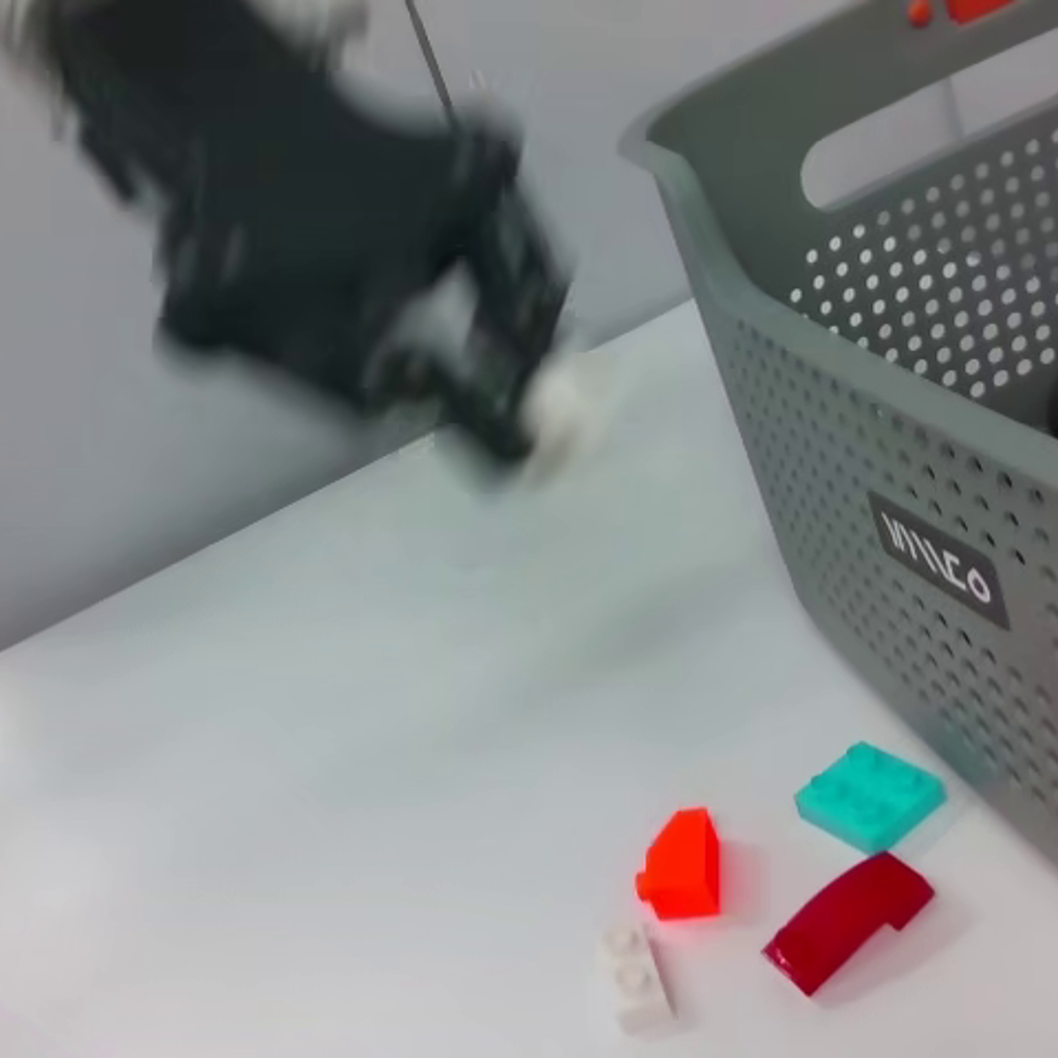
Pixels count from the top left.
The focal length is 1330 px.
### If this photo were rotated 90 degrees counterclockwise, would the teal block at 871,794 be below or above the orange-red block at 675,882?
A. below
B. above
B. above

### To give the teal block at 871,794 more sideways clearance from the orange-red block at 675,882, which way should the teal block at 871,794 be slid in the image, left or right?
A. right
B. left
A. right

